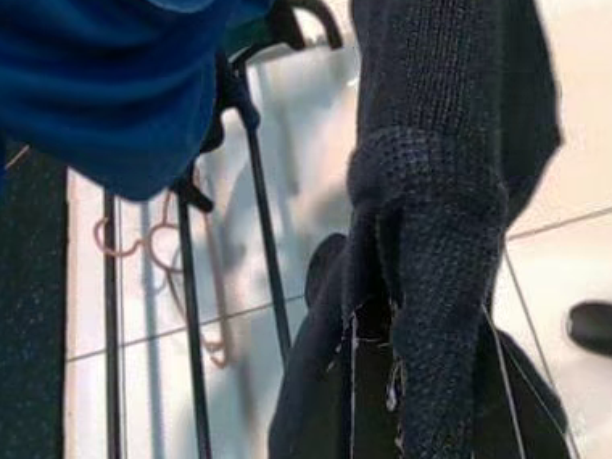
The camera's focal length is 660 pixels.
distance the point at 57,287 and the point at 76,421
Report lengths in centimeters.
20.1 centimeters
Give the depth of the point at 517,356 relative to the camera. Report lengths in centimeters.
8.1 centimeters
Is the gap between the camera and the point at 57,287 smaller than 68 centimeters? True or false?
false
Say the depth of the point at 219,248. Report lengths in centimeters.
95.4 centimeters
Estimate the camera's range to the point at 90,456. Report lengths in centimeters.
87.2 centimeters
